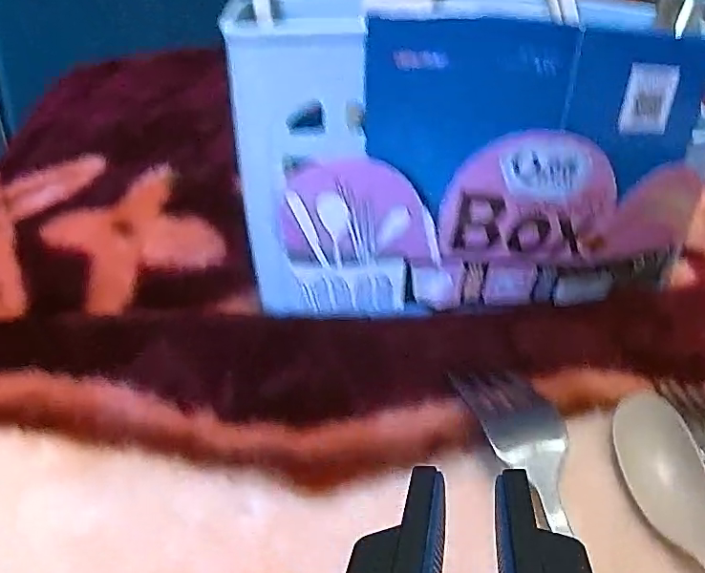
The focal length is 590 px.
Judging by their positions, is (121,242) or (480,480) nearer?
(480,480)

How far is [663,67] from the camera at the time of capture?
0.560 ft

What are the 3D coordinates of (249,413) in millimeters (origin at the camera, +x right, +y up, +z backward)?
(-36, -42, -198)

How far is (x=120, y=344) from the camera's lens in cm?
22.4

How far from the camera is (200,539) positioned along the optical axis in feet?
0.53

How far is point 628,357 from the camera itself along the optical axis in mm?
210

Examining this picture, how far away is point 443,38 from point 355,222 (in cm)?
7.0

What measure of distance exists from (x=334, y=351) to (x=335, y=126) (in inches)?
3.23

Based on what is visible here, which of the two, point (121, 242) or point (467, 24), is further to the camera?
point (121, 242)

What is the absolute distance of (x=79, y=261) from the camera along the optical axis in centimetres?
27.3

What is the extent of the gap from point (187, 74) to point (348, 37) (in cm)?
31.5

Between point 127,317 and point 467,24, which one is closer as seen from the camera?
point 467,24

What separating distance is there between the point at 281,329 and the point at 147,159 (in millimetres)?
171

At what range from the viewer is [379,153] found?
0.19 meters

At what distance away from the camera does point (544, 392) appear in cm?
20.0

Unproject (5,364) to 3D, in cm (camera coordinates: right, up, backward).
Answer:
(-15.0, -2.9, -21.9)

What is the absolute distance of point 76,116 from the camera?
391 millimetres
